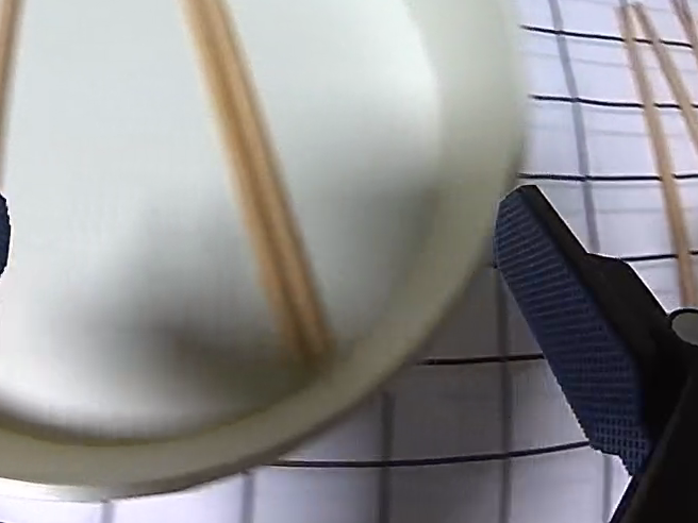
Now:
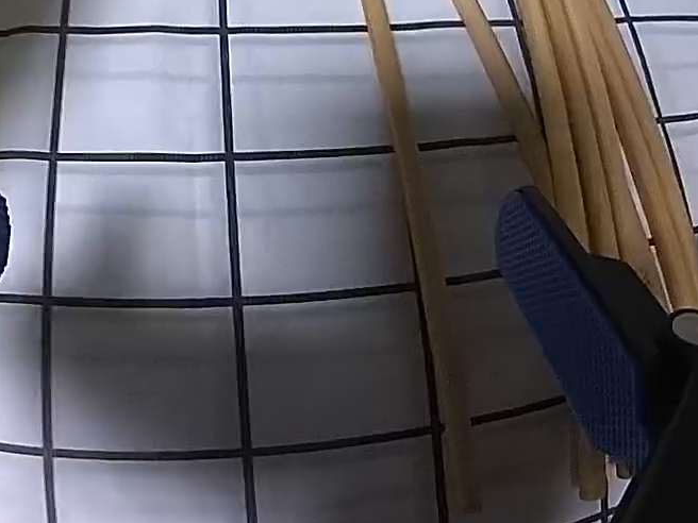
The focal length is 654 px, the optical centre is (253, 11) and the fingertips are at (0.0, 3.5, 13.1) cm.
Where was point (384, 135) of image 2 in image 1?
[670, 247]
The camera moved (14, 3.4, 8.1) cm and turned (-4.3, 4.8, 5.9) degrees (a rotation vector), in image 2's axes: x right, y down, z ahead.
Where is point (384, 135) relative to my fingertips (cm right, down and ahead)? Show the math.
Match in image 1: (670, 247)
Lens distortion: too large to triangulate
Estimated depth ~ 17.8 cm
Right of the camera ~ 3.7 cm
Down from the camera ~ 3.5 cm
From the fingertips = (right, down, depth) - fingertips = (3.7, 3.5, 17.8) - (0.0, 3.5, 13.1) = (3.7, 0.0, 4.7) cm
If I closed now, would that point be between the fingertips? no
